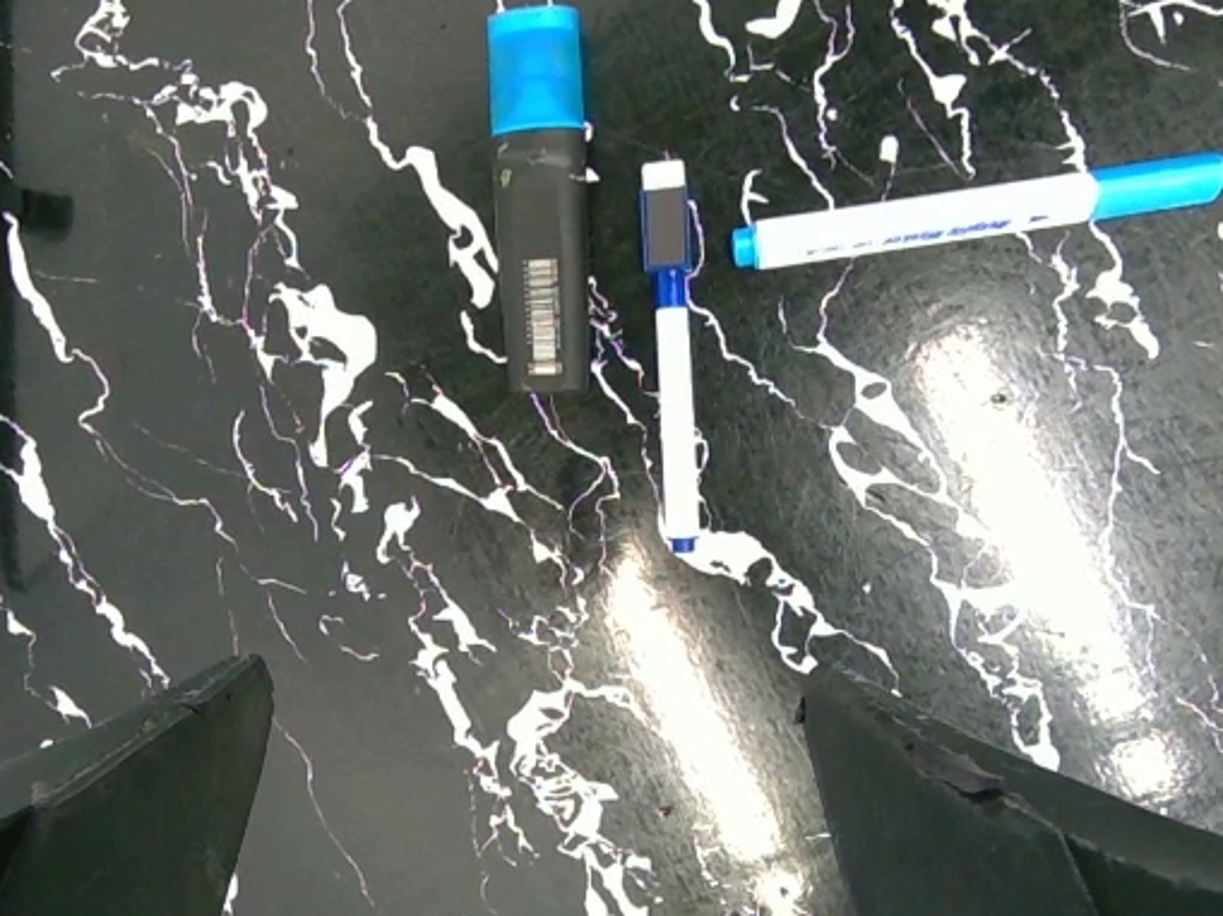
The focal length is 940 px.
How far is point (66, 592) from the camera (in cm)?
33.5
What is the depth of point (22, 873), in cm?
7.9
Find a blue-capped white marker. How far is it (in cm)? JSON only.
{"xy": [1178, 183], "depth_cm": 23.7}
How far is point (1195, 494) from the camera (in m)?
0.26
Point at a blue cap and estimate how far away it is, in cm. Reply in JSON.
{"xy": [532, 42], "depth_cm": 25.8}
